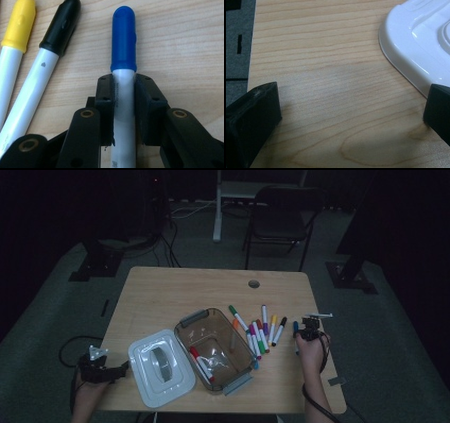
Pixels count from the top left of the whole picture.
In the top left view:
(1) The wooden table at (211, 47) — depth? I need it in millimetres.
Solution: 110 mm
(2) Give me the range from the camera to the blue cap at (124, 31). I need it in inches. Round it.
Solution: 4 in
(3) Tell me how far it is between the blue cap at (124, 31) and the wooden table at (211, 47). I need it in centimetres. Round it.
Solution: 6 cm
